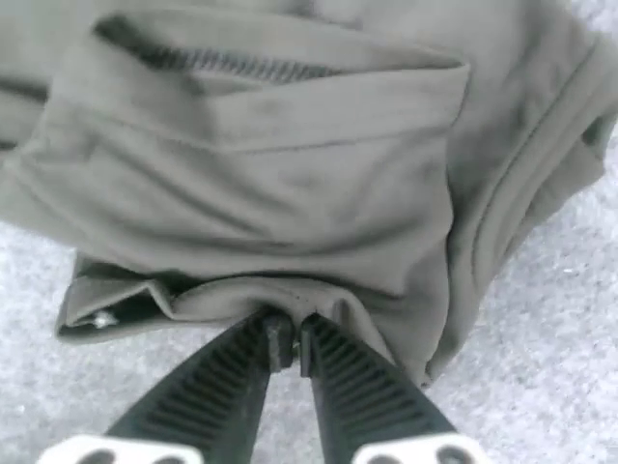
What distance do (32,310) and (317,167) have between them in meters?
0.107

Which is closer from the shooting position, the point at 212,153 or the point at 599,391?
the point at 212,153

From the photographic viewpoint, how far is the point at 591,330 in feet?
0.594

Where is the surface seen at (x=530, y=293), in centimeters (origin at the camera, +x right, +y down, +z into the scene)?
(8.3, 2.4, 17.2)

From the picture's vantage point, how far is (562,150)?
139 millimetres

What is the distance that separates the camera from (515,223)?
0.145 metres

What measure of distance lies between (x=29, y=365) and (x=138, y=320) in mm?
51

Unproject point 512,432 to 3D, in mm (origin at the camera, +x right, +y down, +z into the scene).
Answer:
(85, 88, 193)

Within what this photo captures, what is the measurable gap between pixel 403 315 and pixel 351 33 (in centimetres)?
8.9

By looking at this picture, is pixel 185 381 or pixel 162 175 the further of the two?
pixel 162 175

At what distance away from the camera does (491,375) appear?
18.2cm

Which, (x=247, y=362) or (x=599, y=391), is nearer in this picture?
(x=247, y=362)

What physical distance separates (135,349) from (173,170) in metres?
0.069

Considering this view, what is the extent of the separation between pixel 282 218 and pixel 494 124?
74mm

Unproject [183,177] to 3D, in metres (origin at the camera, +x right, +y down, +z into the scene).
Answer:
(-0.040, -0.016, 0.128)

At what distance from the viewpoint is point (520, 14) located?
12.9 centimetres

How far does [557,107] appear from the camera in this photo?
0.135m

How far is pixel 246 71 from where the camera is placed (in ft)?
0.416

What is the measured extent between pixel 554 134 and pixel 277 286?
98 millimetres

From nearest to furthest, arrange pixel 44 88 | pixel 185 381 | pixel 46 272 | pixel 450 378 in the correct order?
1. pixel 185 381
2. pixel 44 88
3. pixel 46 272
4. pixel 450 378

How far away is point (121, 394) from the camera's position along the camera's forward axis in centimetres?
15.9

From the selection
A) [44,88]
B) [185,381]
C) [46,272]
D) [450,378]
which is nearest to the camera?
[185,381]

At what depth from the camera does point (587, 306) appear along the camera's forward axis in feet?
0.582
